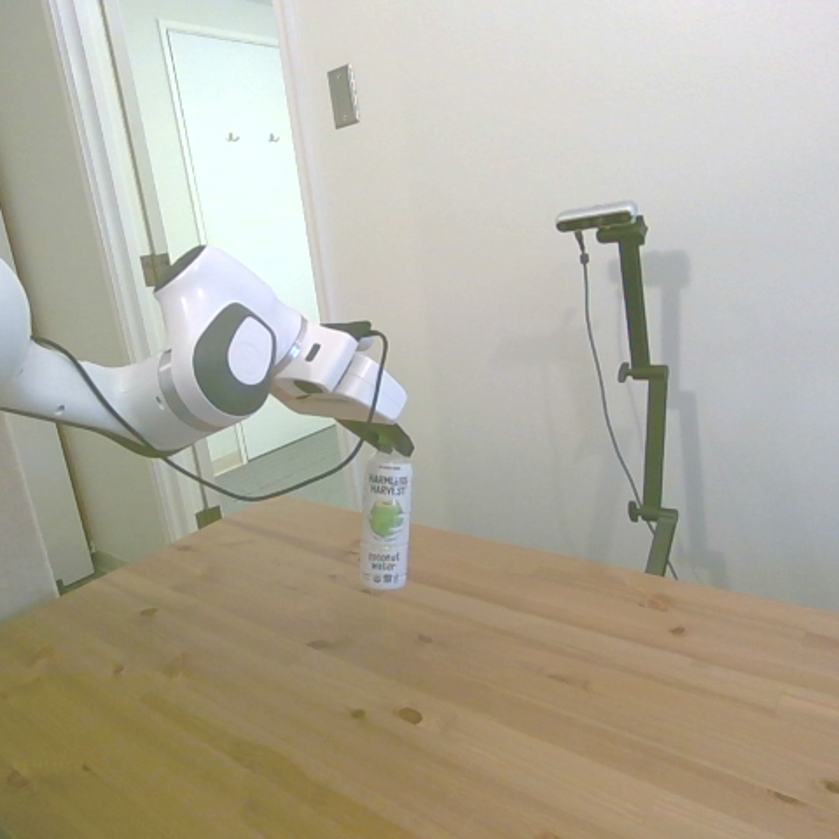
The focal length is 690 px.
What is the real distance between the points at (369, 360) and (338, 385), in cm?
4.1
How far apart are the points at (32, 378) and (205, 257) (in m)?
0.188
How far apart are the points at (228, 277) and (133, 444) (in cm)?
18.8
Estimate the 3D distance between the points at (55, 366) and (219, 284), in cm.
16.2
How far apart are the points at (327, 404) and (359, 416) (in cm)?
4.2
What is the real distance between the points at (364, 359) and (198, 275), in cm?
18.0
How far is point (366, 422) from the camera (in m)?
0.790
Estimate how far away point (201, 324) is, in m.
0.625
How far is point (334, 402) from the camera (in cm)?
75.7
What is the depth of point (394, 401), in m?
0.717
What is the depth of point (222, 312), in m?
0.636
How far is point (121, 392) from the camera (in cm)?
66.2
